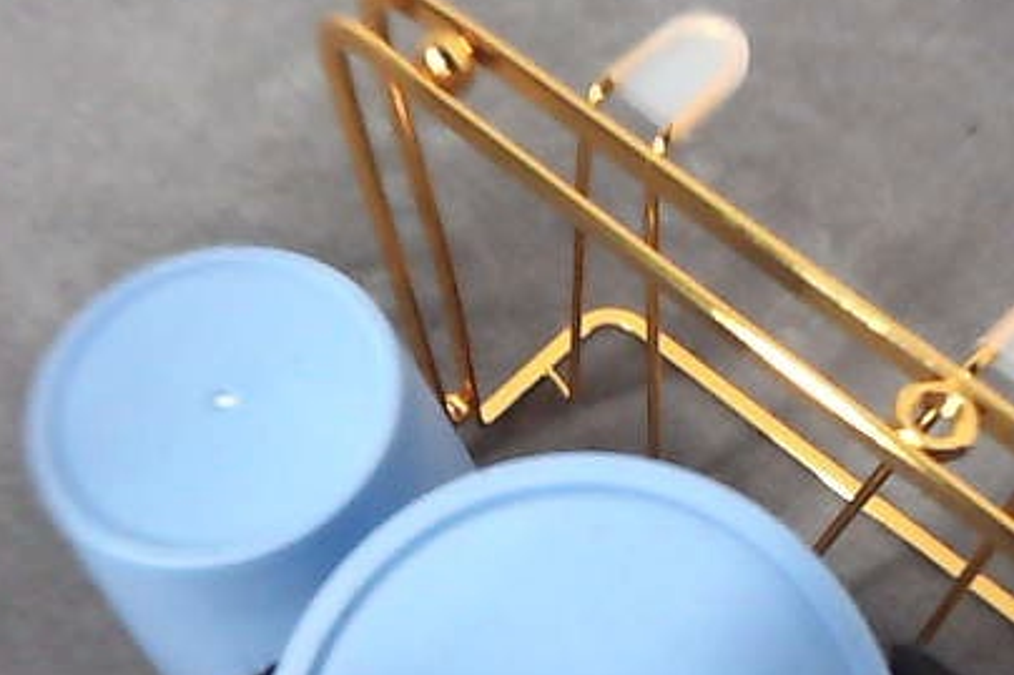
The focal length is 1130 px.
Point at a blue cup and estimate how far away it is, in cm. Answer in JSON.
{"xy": [232, 412], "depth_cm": 17.3}
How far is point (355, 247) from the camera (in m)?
0.360
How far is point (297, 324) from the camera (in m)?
0.179
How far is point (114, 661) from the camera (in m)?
0.307
